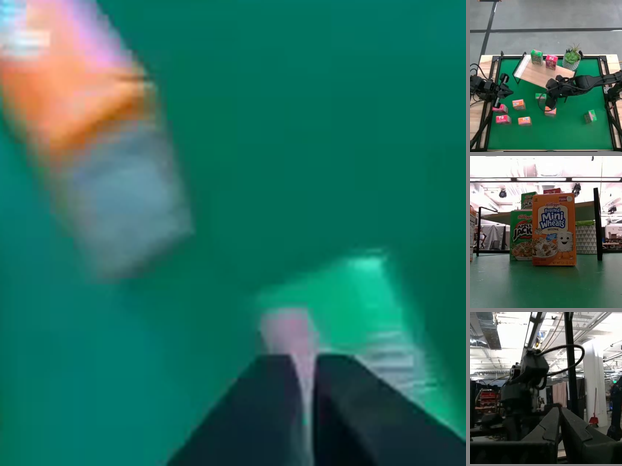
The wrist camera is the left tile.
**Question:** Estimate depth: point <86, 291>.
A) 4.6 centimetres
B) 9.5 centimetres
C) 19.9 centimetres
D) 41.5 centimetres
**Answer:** D) 41.5 centimetres

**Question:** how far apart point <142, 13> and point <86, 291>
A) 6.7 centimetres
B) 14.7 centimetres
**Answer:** B) 14.7 centimetres

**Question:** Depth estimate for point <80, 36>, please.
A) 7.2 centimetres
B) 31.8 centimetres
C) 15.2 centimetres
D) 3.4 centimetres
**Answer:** B) 31.8 centimetres

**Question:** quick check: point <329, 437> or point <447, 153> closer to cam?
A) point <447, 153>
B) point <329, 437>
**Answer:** B) point <329, 437>

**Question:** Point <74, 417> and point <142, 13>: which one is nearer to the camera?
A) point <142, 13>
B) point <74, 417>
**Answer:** B) point <74, 417>

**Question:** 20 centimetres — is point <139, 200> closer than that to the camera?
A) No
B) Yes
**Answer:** A) No

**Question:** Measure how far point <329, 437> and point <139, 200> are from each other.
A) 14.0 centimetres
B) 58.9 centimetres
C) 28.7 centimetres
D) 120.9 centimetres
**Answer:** C) 28.7 centimetres

